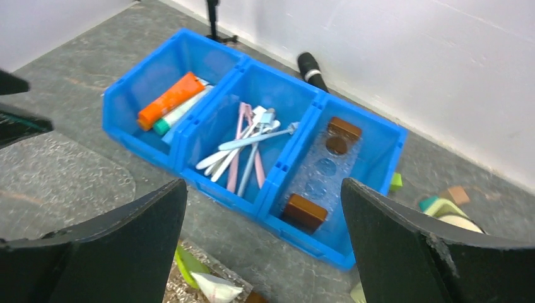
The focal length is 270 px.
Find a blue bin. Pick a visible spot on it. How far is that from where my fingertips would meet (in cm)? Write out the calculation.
Where the fingertips would meet: pixel (263, 183), depth ≈ 15.0 cm
Blue bin: pixel (383, 148), depth ≈ 47.8 cm
Ahead = object depth − fingertip depth = 47.8 − 15.0 = 32.8 cm
Right of the fingertips ≈ 20.9 cm
Down from the fingertips ≈ -2.3 cm
Straight-line distance = √(ahead² + right² + down²) = √(32.8² + 20.9² + (-2.3)²) = 39.0 cm
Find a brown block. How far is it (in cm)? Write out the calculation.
Pixel: (305, 213)
Edge pixels: (287, 204), (322, 222)
Apparent size = √((322 − 287)² + (222 − 204)²) = 39 px
Physical size ≈ 5.6 cm
Depth = focal length × physical size / apparent size = 270 × 5.6 / 39 = 38.8 cm
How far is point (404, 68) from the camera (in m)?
0.544
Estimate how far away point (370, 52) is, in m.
0.561
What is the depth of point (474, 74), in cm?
48.2
